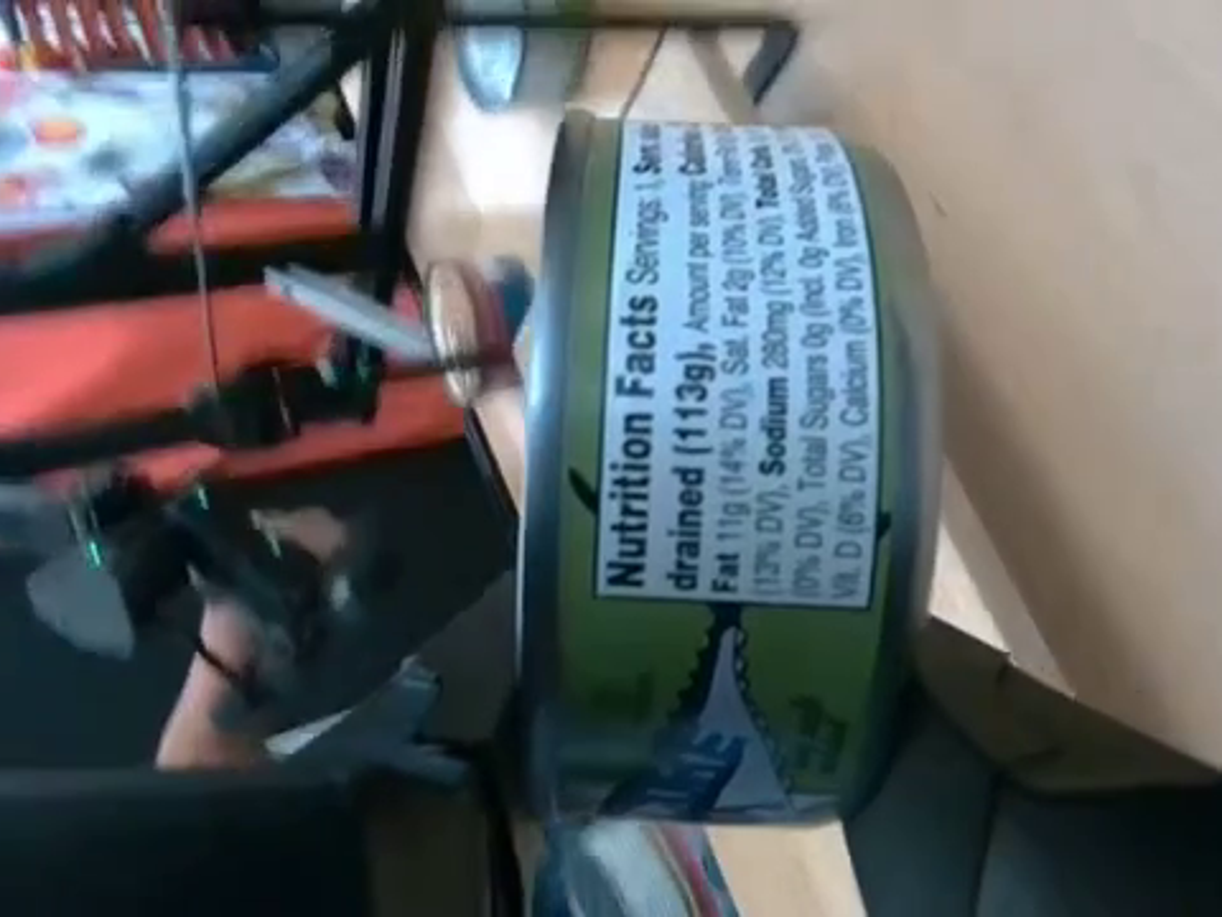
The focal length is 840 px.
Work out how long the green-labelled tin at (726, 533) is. 7.1 cm
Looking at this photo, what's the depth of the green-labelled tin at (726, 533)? 7.3 cm
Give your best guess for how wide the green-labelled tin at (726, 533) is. 3.6 cm
